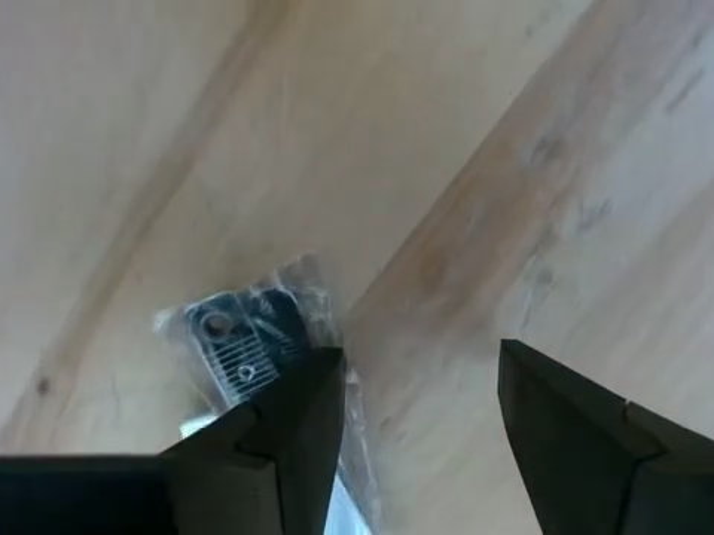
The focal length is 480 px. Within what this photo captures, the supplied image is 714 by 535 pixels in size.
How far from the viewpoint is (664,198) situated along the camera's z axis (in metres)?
0.09

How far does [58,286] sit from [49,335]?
1.2 centimetres

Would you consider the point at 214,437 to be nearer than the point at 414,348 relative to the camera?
Yes

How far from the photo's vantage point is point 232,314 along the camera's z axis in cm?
9.8

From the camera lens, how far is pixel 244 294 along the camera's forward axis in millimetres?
96

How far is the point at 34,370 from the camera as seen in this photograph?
0.330 feet

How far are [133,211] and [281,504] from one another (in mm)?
57

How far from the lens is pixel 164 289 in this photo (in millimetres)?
95

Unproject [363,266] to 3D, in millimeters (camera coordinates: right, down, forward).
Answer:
(1, 0, 94)

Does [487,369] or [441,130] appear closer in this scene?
[441,130]

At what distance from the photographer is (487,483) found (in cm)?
12.0

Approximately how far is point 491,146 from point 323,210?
33 millimetres

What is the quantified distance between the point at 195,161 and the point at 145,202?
12mm

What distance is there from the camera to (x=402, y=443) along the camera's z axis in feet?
0.37

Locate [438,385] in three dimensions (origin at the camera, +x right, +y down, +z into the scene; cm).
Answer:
(1.8, 2.6, 10.7)

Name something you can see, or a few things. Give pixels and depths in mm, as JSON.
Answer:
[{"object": "desk", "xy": [637, 195], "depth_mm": 92}, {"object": "wrapped razor", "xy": [252, 335], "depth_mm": 100}]

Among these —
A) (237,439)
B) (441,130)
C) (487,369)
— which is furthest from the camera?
(487,369)

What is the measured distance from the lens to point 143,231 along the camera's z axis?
0.09 meters
